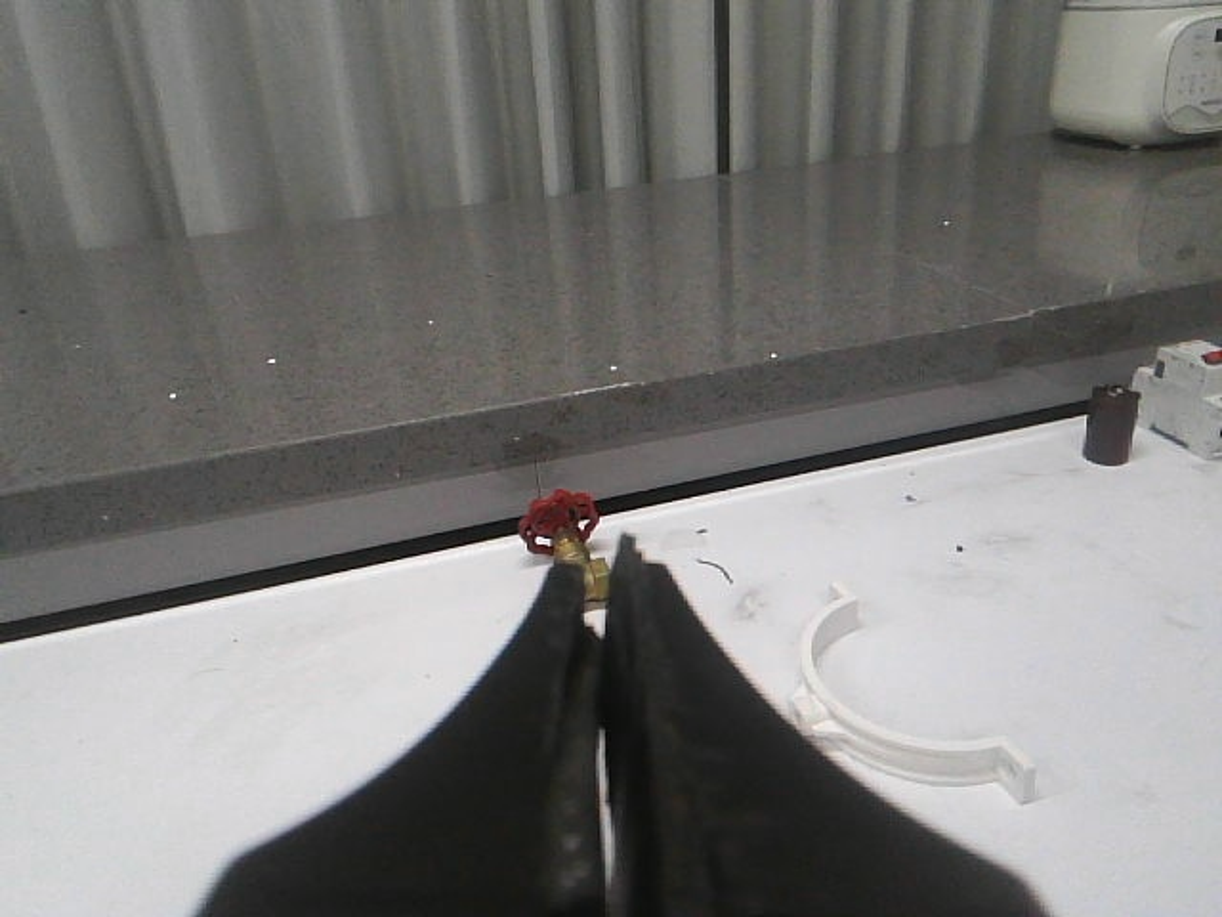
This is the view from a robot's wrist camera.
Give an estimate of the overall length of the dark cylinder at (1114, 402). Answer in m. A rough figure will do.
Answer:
That's around 0.06 meters.
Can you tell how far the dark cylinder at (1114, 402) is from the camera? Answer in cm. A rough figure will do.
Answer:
Looks like 65 centimeters.
